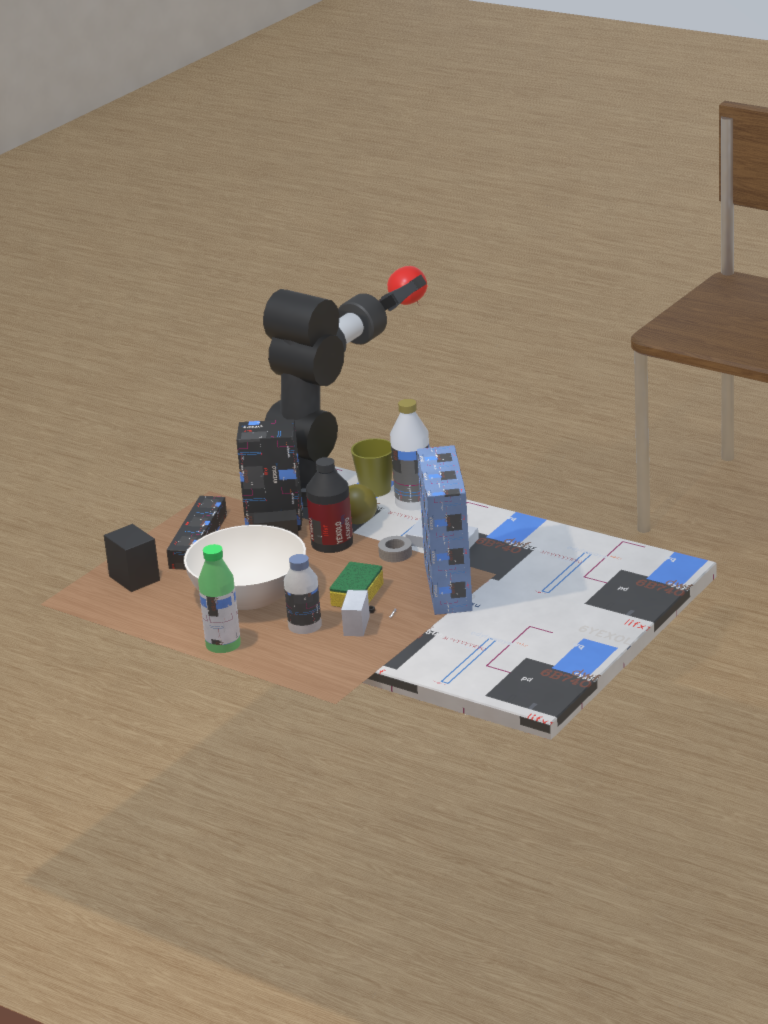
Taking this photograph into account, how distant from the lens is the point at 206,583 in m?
3.835

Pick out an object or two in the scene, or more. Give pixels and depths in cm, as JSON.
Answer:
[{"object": "bowl", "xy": [250, 561], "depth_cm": 408.6}, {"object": "block", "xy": [355, 613], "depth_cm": 388.6}]

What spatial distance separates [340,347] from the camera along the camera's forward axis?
4212mm

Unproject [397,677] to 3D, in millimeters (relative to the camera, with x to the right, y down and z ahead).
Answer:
(20, 248, 3795)

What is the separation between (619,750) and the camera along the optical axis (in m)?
4.793

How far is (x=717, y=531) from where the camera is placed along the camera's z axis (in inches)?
216.63

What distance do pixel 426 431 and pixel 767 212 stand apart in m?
3.100

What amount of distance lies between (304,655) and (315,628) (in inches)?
2.80

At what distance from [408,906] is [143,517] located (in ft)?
5.213

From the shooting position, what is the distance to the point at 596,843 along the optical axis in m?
4.541

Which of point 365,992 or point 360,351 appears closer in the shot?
point 365,992

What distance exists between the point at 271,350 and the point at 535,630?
69.2 cm

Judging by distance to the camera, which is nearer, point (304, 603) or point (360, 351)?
point (304, 603)

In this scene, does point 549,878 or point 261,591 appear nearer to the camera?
point 261,591

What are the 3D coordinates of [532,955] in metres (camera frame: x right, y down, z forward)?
(0.250, 0.748, 4.276)

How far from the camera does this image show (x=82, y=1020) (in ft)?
13.794

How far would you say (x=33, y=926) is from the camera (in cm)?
443.6

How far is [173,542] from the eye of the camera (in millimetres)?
4130
